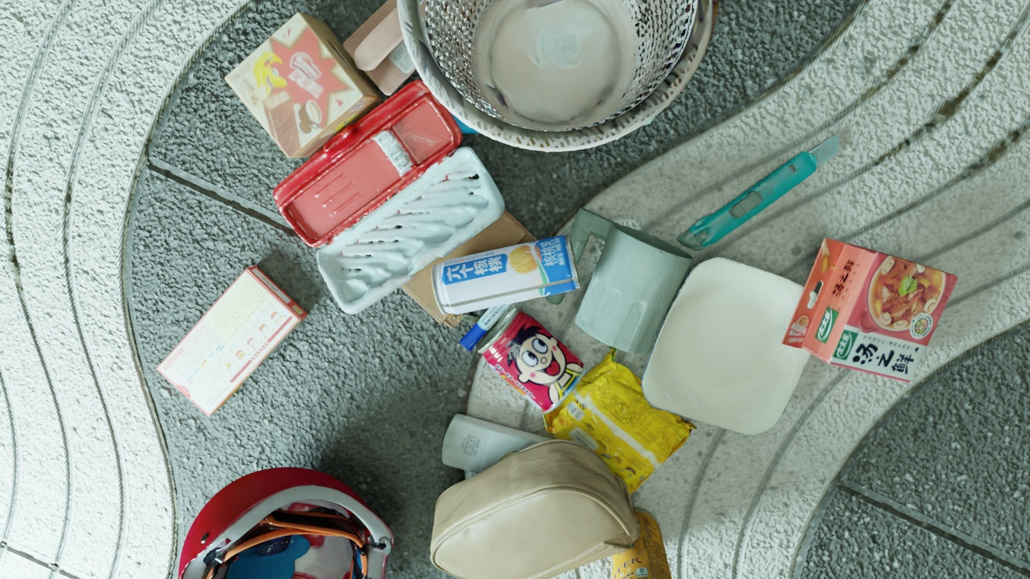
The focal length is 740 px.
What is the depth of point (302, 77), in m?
0.658
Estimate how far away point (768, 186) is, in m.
0.714
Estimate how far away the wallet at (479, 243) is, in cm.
74.3
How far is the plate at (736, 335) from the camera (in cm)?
73.0
